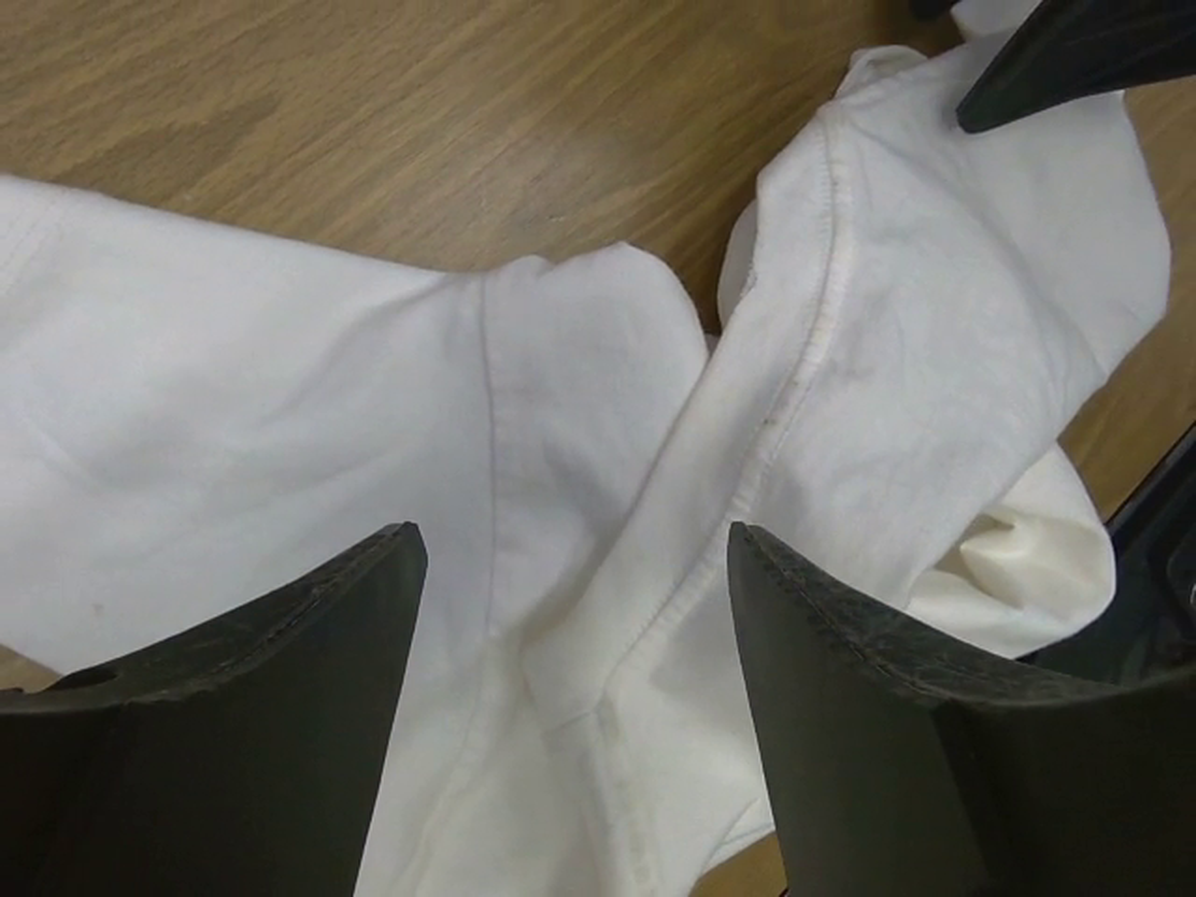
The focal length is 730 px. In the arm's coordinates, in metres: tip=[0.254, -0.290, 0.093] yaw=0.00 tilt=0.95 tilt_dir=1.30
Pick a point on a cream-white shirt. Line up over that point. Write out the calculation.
Cream-white shirt: pixel (283, 430)
Spot straight below the gripper: (509, 519)
Offset right in the picture: about -0.059 m
Offset up in the picture: about 0.026 m
Picture right, in the arm's axes = (cos(yaw), sin(yaw)) = (cos(0.00), sin(0.00)) = (1.000, 0.000)
Picture up, in the arm's axes = (-sin(yaw), cos(yaw)) = (0.000, 1.000)
Move = offset right * picture right + offset up * picture up = -0.059 * (1.000, 0.000) + 0.026 * (0.000, 1.000) = (-0.059, 0.026) m
New position = tip + move = (0.254, -0.290) + (-0.059, 0.026) = (0.195, -0.264) m
Length of the move = sqrt((-0.059)^2 + 0.026^2) = 0.064 m
Lined up already (within 0.02 m)? 0.064 >= 0.02, so no
